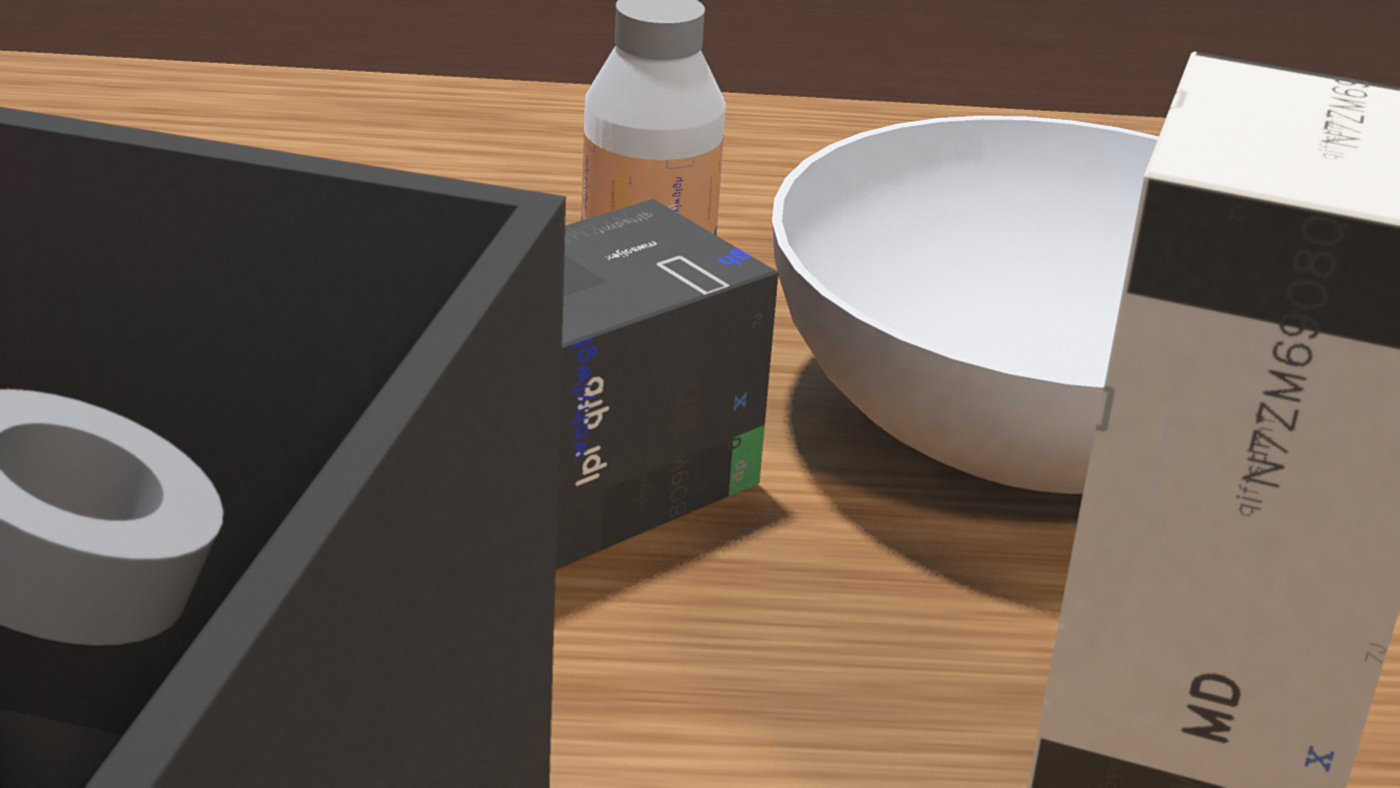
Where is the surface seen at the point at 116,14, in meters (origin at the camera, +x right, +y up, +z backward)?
(-0.762, 0.495, -2.606)

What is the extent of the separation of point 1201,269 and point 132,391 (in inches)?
9.36

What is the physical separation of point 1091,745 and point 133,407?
0.227m

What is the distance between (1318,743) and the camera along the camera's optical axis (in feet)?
1.352

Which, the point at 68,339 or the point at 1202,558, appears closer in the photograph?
the point at 1202,558

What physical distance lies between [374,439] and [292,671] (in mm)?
45

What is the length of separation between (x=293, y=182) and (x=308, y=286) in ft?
0.080

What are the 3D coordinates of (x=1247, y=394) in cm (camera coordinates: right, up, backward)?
(10.4, 0.0, -38.0)

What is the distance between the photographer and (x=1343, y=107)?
399 mm

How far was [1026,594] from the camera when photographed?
1.934 ft

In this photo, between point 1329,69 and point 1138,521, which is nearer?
point 1138,521

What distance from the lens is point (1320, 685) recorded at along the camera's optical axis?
405 millimetres

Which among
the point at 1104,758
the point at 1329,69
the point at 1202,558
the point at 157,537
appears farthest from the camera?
the point at 1329,69

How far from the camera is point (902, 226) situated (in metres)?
0.716

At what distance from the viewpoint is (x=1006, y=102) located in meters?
2.530

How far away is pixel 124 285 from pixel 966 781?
245 mm

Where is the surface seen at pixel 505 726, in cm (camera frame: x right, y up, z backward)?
(-4.3, -7.3, -43.8)

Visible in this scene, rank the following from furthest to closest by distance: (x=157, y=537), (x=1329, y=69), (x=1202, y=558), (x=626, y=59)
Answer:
(x=1329, y=69)
(x=626, y=59)
(x=1202, y=558)
(x=157, y=537)

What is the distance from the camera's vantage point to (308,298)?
16.90 inches

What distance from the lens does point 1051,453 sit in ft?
1.900

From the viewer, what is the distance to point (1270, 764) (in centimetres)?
41.8

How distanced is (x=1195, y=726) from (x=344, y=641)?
0.192 meters
